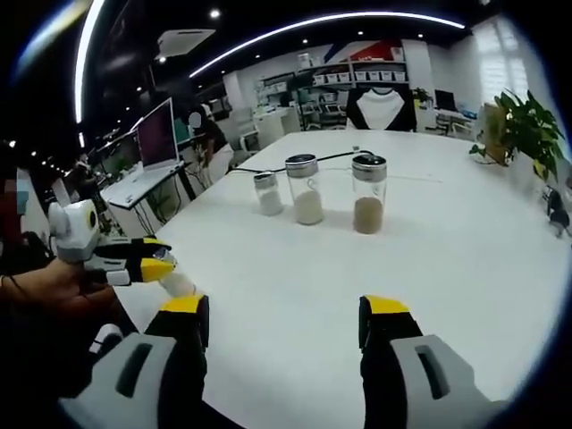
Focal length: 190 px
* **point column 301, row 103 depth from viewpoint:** 322 centimetres.
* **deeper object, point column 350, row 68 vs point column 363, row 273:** Point column 350, row 68.
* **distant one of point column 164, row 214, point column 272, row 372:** Point column 164, row 214.
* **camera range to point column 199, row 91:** 442 centimetres.
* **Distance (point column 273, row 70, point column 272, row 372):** 592 centimetres.
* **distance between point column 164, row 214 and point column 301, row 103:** 309 centimetres.
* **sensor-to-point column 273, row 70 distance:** 422 centimetres.
